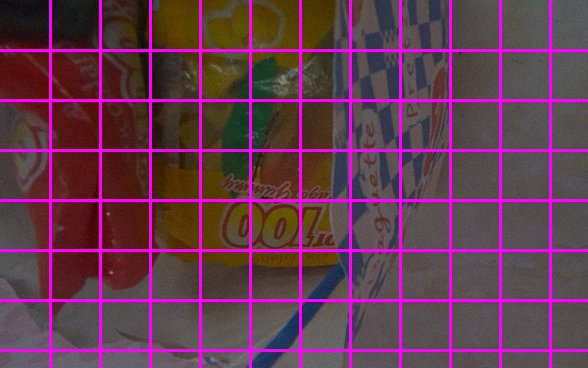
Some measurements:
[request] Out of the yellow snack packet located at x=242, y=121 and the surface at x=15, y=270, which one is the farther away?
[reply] The more distant is the surface at x=15, y=270.
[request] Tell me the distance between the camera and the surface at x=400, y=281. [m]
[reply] Depth: 0.419m.
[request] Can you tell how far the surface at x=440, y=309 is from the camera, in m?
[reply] Around 0.404m.
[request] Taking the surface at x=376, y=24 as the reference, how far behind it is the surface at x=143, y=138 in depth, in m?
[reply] By about 0.058m.
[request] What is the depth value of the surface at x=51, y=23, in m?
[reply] Approximately 0.131m.
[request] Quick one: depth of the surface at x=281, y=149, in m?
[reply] About 0.190m.
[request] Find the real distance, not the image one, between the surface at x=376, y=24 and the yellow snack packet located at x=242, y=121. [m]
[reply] That's roughly 0.088m.
